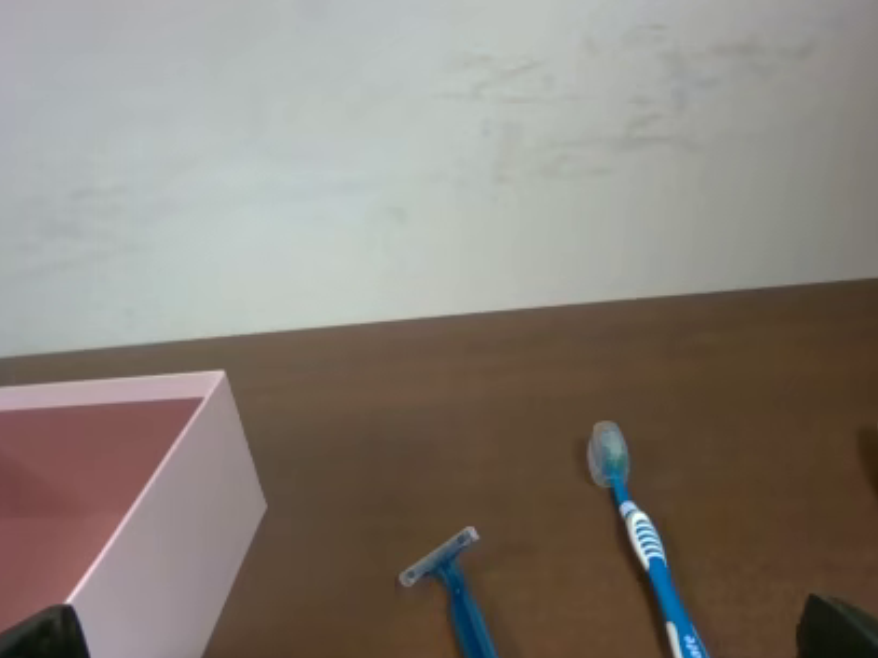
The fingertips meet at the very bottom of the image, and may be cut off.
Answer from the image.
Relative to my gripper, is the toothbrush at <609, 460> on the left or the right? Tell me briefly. The toothbrush at <609, 460> is positioned to the gripper's right.
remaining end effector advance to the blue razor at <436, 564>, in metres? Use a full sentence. The approach depth from the fingertips to the blue razor at <436, 564> is about 0.206 metres.
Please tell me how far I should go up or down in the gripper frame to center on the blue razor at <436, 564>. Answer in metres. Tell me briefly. It's 0.152 metres down in the gripper's frame.
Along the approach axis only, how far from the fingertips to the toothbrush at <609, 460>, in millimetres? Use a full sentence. Looking down the gripper's axis, the fingertips are behind the toothbrush at <609, 460> by 262 millimetres.
